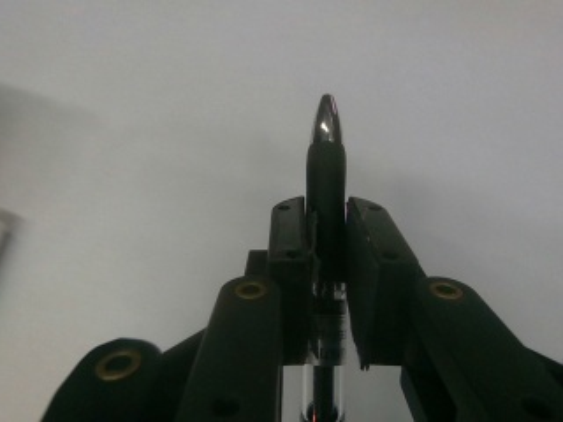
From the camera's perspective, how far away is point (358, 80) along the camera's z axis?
218mm

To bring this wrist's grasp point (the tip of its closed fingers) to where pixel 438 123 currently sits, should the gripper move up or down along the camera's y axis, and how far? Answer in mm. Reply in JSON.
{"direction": "up", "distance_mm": 53}

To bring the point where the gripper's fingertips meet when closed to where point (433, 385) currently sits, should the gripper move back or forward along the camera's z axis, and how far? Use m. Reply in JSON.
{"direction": "back", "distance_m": 0.046}

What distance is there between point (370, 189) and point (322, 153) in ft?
0.311

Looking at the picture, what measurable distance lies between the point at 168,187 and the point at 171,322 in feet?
0.226

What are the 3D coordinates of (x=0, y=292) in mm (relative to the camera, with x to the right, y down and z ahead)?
(-134, 39, 183)

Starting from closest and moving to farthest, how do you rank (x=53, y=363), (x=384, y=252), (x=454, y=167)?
(x=384, y=252) → (x=53, y=363) → (x=454, y=167)

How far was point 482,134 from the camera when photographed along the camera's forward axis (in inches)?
7.74

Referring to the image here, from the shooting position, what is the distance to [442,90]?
0.689ft

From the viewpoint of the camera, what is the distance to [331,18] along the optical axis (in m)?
0.240

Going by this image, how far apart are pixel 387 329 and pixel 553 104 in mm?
194

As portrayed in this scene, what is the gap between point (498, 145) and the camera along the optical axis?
193 mm

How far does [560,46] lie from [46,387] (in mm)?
316

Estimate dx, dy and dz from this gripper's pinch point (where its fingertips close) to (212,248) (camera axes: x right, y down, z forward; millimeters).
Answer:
(-44, 12, 71)

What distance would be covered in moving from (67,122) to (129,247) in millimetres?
92

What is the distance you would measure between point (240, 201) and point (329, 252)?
103 millimetres

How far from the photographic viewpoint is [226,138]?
0.209 metres

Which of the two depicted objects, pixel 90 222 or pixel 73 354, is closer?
pixel 73 354

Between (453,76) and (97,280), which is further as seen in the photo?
(453,76)

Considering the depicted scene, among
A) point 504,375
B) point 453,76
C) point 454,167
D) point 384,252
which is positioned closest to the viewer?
point 504,375

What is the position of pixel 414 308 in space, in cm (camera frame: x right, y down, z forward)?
(2.5, 1.8, 7.0)

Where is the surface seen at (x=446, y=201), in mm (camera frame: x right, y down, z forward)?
(80, -5, 183)

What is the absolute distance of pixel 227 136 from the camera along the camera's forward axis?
209mm

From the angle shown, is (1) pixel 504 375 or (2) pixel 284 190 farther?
(2) pixel 284 190

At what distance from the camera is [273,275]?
7.7cm

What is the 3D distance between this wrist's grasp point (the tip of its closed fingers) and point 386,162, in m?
0.098

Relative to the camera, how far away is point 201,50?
23.7 cm
